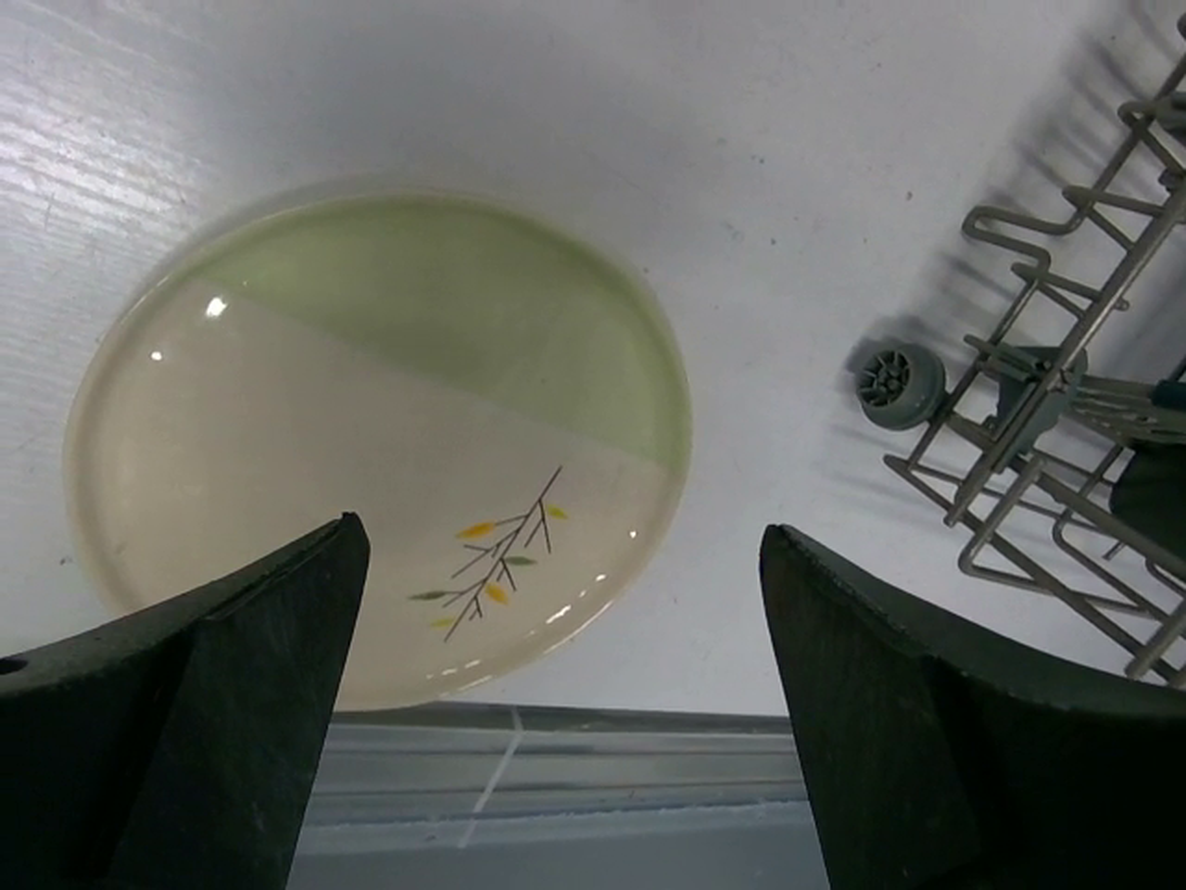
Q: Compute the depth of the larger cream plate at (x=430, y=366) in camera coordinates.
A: The estimated depth of the larger cream plate at (x=430, y=366) from the camera is 0.238 metres.
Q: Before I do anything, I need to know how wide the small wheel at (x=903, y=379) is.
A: Edge to edge, the small wheel at (x=903, y=379) spans 0.034 metres.
